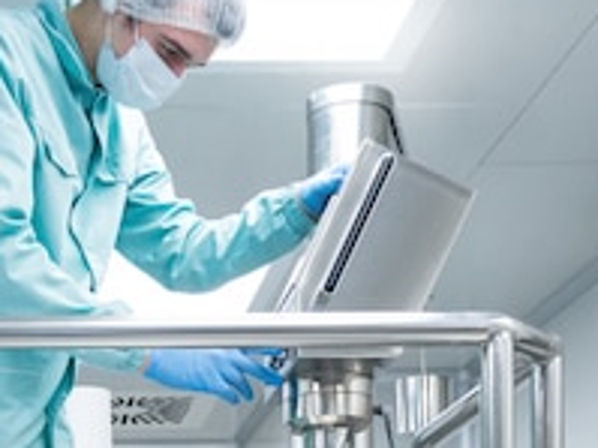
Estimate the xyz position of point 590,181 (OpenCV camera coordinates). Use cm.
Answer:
(62, -9, 457)

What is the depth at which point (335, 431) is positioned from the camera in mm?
2128

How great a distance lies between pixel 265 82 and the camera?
3.76m

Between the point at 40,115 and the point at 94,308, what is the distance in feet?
1.18

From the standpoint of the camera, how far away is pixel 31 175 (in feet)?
7.43

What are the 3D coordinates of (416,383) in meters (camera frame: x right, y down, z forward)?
(0.21, 0.29, 3.81)

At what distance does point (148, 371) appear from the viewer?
2285 millimetres

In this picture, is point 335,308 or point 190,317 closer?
point 190,317

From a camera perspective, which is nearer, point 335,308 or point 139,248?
point 335,308

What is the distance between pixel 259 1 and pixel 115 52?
920 mm

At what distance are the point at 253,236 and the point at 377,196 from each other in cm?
46

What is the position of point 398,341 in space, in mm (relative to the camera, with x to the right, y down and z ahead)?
(82, 98, 1771)

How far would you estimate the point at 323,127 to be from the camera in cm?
286

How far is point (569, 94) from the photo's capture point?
392cm

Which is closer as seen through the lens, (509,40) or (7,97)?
(7,97)

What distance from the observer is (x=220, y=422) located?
7374 millimetres

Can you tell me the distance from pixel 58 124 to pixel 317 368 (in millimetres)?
443

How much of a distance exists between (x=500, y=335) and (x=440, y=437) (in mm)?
508

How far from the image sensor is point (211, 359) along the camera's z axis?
2.28m

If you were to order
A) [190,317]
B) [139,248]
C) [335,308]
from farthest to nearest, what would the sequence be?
[139,248], [335,308], [190,317]

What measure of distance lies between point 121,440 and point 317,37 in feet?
13.9

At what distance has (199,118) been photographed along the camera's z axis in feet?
13.1

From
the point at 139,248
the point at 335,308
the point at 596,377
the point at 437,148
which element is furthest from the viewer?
the point at 596,377
